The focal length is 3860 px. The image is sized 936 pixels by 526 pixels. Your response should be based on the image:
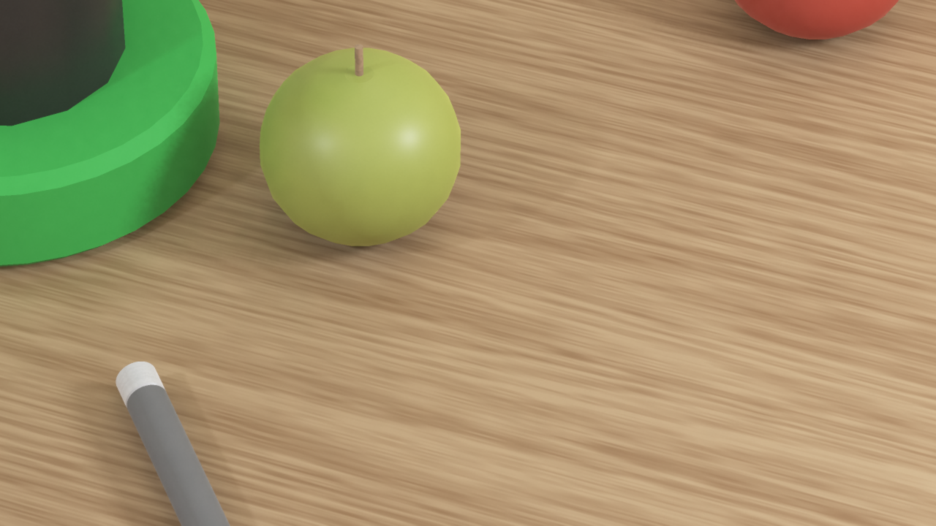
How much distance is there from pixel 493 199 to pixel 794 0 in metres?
0.118

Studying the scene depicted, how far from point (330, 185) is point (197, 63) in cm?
7.4

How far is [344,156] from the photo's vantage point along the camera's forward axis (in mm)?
1138

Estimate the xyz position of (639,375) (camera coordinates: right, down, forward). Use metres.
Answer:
(0.050, 0.033, 1.133)

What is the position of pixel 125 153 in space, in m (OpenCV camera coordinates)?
(-0.103, -0.033, 1.158)

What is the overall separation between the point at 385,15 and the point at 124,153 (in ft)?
0.458

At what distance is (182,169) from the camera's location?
1182 millimetres

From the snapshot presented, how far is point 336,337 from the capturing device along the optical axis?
114.5 centimetres

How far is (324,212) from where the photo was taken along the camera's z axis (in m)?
1.148

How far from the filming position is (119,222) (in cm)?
116.9

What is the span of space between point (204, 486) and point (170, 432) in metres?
0.023

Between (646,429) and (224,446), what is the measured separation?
12.2 centimetres

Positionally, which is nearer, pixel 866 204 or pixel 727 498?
pixel 727 498

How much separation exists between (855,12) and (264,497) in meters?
0.269

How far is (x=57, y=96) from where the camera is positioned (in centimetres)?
116.5

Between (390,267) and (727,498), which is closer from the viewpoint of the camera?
(727,498)

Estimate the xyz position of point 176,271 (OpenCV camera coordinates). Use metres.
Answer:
(-0.088, 0.003, 1.167)

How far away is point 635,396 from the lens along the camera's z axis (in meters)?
1.127

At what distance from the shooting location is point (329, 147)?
1139mm

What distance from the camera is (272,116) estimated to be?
45.49 inches

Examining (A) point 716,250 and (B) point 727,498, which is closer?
(B) point 727,498
